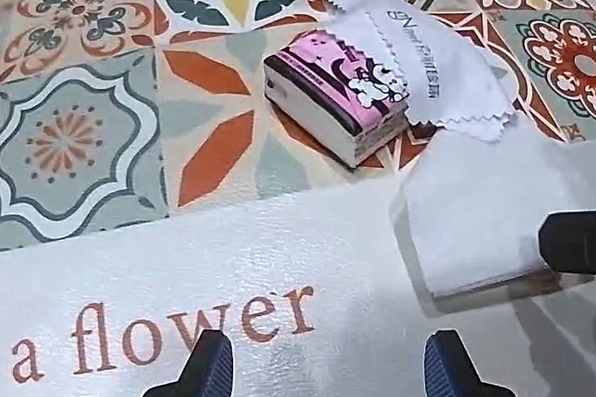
**Question:** To set a sponge in the opposite half of the image from the part of the folded white towel located at [474, 216], should the robot put it in the right or left half?
**Answer:** Left.

**Question:** If the folded white towel located at [474, 216] had to be moved to sit on the centre marker, should it go right or left?
**Answer:** Left.

